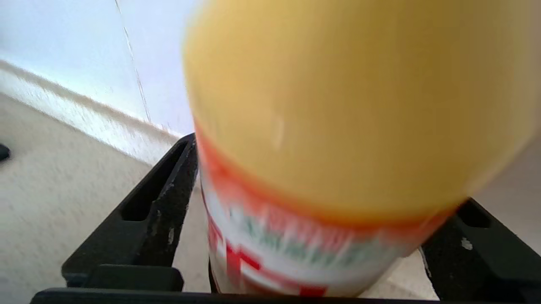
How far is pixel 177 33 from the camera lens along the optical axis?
0.599ft

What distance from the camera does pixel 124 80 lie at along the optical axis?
0.787 feet

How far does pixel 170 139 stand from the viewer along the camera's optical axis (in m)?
0.248

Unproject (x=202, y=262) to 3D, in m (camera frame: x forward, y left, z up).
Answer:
(0.208, 0.052, -0.081)

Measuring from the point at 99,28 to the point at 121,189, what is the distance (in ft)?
0.446

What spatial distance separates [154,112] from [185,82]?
0.062m

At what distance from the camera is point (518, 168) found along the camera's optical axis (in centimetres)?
14.0

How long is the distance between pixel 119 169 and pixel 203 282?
14.6 centimetres

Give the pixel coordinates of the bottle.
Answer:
(338, 127)

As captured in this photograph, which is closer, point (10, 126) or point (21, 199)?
point (21, 199)

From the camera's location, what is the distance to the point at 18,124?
0.977ft

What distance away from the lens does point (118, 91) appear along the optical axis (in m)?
0.253

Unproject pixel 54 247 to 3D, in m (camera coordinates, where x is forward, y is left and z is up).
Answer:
(0.208, 0.166, -0.070)

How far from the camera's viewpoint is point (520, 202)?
151mm

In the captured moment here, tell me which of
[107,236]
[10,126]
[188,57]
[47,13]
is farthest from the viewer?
[10,126]

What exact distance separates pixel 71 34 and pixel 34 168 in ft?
0.432

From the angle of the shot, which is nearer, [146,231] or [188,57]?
[146,231]

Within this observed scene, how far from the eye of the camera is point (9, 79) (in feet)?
1.013
